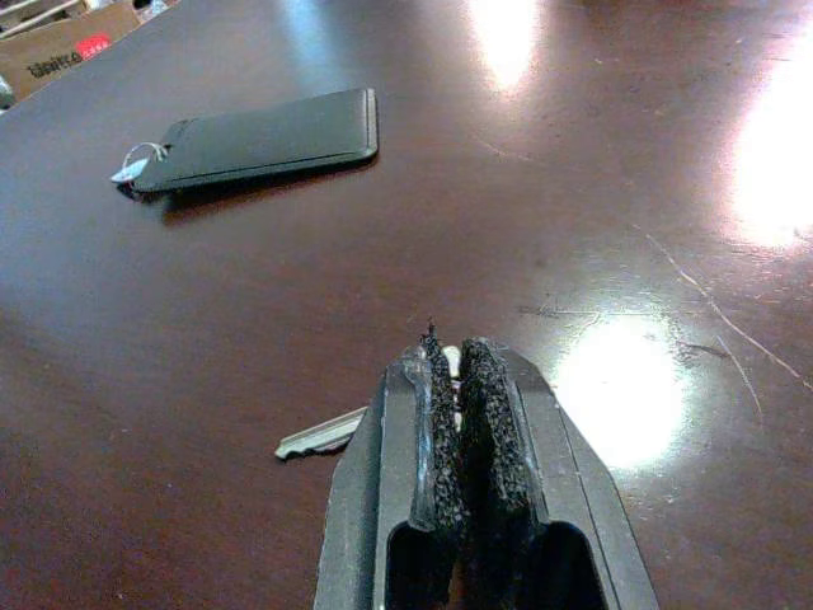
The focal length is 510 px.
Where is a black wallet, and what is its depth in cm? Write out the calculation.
Location: (325, 132)
Edges: (146, 164), (376, 123)
Size in the image = √((376 - 146)² + (164 - 123)²) = 234 px
Real size ≈ 11.1 cm
Depth = focal length × real size / size in the image = 510 × 11.1 / 234 = 24.2 cm
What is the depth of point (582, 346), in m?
0.133
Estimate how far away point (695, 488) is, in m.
0.105
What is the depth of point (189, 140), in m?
0.248
